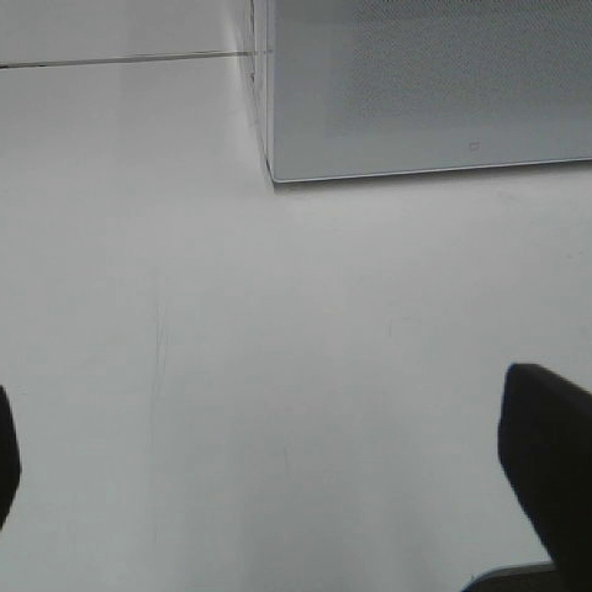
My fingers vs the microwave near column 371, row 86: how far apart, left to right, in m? Right 0.091 m
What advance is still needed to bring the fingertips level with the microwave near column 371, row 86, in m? 0.389 m
